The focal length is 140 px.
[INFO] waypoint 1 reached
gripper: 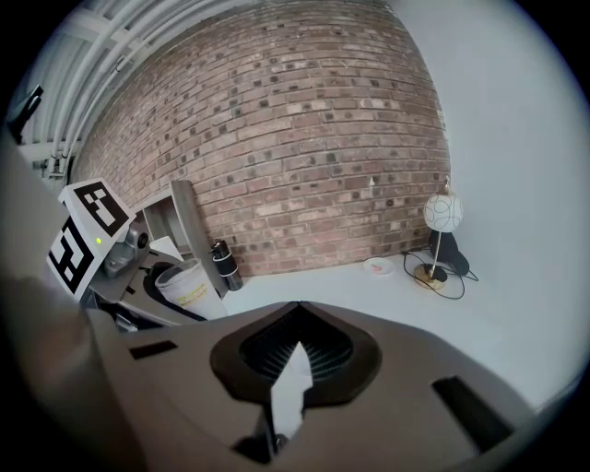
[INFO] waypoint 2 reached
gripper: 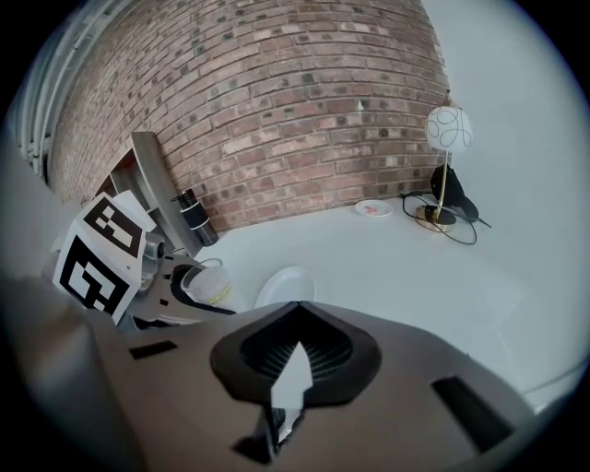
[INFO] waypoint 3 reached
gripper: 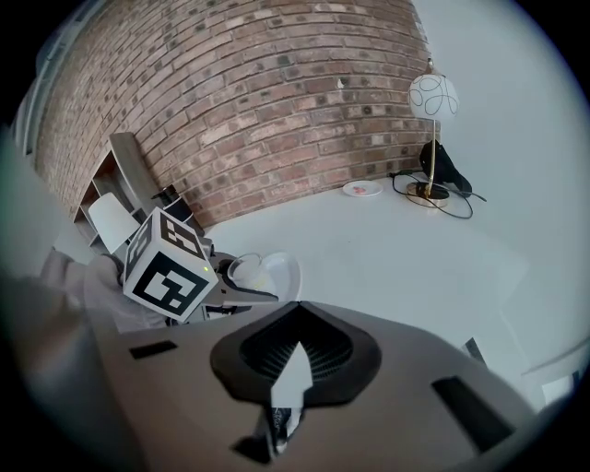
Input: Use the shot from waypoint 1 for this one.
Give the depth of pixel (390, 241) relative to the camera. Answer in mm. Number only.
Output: 648
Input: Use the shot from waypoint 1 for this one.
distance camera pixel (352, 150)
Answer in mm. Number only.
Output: 512
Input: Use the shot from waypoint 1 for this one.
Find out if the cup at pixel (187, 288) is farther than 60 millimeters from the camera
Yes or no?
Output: Yes
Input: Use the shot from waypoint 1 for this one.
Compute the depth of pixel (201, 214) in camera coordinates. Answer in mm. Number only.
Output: 622
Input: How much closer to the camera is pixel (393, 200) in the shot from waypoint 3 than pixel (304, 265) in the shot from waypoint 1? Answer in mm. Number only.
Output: 304
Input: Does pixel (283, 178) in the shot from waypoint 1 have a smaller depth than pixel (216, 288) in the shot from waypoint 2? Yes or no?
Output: No
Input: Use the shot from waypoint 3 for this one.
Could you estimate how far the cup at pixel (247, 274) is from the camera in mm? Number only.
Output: 189
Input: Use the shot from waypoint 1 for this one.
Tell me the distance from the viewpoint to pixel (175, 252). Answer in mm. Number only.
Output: 435
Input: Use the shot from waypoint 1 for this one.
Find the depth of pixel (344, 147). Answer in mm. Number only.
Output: 508
